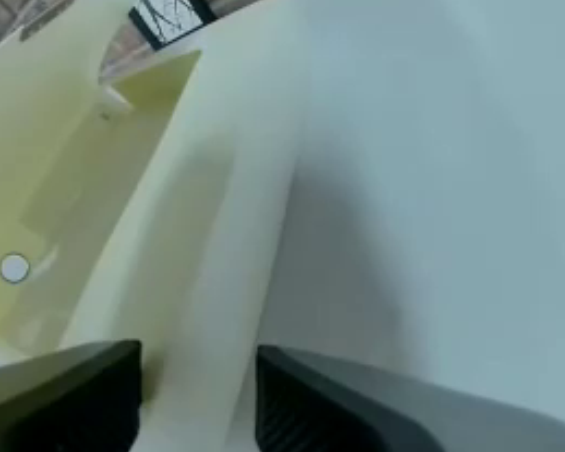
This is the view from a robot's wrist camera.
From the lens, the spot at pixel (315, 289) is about 16 centimeters away.
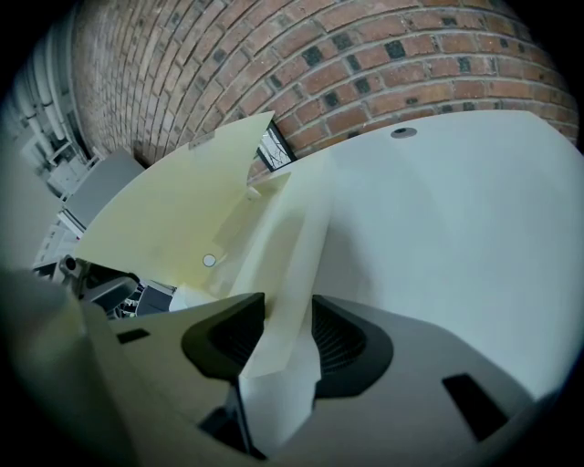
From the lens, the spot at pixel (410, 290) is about 9 centimeters away.
